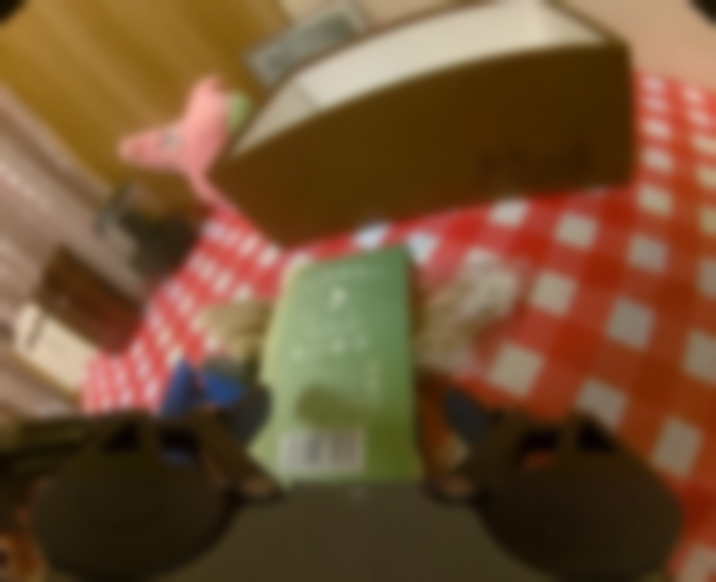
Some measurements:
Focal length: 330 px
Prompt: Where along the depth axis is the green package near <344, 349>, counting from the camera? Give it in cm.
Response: 18.3 centimeters.

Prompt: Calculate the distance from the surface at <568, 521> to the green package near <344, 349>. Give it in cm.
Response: 15.0 centimeters.

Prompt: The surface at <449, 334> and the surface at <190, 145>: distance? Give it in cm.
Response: 47.8 centimeters.

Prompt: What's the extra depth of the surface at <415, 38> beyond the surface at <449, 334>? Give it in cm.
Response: 12.0 centimeters.

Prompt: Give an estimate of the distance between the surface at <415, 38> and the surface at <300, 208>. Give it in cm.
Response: 27.0 centimeters.

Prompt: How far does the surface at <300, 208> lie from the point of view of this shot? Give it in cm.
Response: 27.9 centimeters.

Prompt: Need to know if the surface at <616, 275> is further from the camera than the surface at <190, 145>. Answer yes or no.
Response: No.

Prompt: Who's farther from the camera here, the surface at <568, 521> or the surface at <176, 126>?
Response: The surface at <176, 126>.

